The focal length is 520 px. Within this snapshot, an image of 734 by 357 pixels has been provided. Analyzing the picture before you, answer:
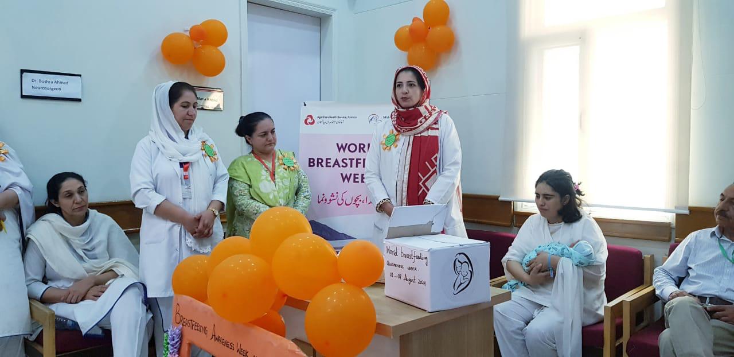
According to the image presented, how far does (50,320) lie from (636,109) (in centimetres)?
320

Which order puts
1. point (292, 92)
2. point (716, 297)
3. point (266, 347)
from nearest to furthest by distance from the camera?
point (266, 347), point (716, 297), point (292, 92)

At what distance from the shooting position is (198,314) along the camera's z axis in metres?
1.53

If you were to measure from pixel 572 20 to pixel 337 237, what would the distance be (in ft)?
6.82

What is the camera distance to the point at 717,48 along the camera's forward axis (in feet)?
9.04

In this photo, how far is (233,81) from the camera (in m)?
3.93

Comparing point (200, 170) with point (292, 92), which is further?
point (292, 92)

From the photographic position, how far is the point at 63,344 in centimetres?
245

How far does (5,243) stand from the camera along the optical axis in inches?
99.7

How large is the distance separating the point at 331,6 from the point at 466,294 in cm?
368

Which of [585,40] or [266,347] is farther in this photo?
[585,40]

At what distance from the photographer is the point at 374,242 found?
123 inches

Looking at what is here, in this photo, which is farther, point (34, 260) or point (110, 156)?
point (110, 156)

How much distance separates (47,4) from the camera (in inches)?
121

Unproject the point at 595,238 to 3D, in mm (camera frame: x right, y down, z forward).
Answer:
(1181, 310, 2709)

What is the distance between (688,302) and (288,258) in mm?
1872

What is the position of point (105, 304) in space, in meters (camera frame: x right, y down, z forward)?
(-1.24, 0.60, 2.49)

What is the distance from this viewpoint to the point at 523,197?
3.51 meters

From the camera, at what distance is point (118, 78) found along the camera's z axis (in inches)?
132

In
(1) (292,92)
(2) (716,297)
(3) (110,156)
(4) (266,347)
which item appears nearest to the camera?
(4) (266,347)

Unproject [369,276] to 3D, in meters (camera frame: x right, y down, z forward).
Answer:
(0.00, 0.24, 1.31)

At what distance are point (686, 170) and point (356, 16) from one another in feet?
9.86

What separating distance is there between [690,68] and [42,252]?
3.47 metres
